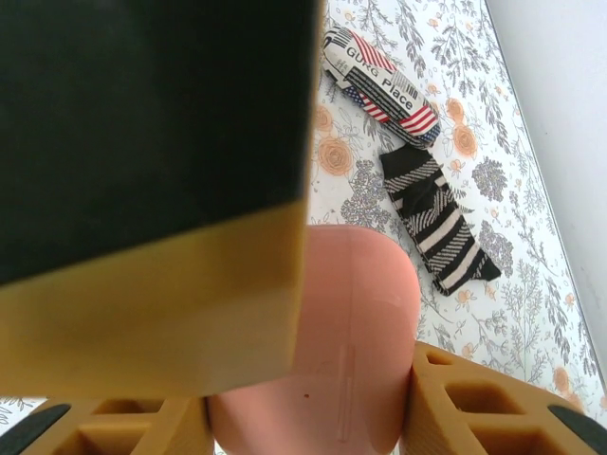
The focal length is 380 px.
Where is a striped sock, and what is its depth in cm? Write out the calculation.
Location: (420, 193)
Edge pixels: (394, 152), (468, 280)
Size in pixels = sqrt((468 - 394)**2 + (280 - 152)**2) = 148 px
True size ~ 16.0 cm
Distance = focal length * true size / size in pixels = 380 * 16.0 / 148 = 41.1 cm
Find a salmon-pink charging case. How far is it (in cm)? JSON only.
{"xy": [340, 402], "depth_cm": 7.0}
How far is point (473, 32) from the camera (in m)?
0.517
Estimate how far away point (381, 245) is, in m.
0.071
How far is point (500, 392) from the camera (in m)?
0.070
